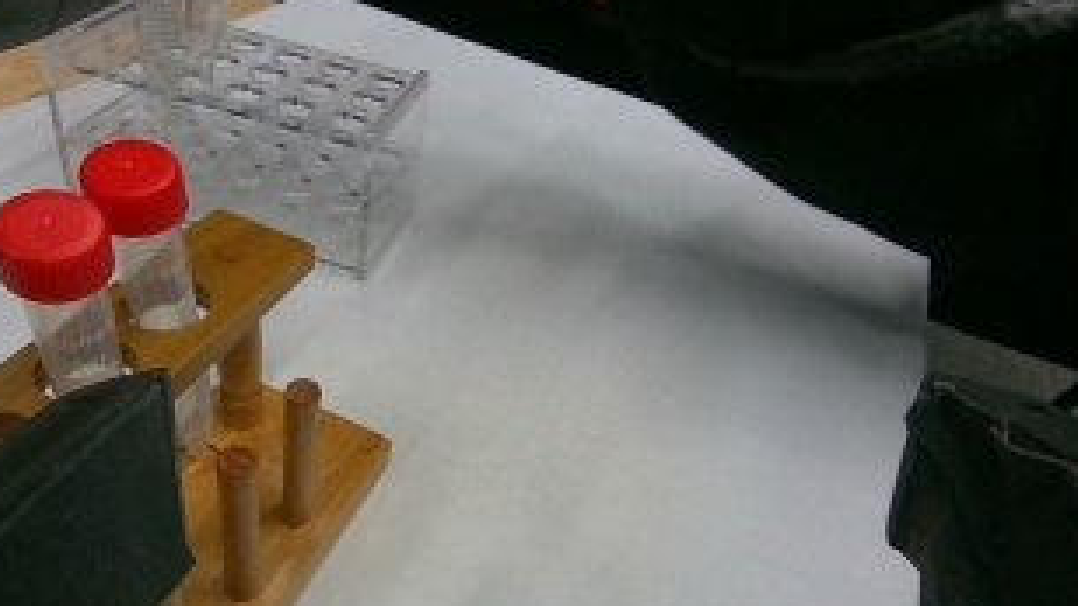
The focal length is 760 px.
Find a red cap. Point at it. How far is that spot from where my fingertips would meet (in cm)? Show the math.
Where the fingertips would meet: pixel (535, 419), depth ≈ 11.2 cm
Red cap: pixel (134, 183), depth ≈ 15.7 cm
Forward = object depth − fingertip depth = 15.7 − 11.2 = 4.5 cm
Right of the fingertips ≈ -7.9 cm
Down from the fingertips ≈ -4.6 cm
Total distance = √(forward² + right² + down²) = √(4.5² + (-7.9)² + (-4.6)²) = 10.2 cm
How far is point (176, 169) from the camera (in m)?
0.163
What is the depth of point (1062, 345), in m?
1.291
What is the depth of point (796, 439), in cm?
32.5
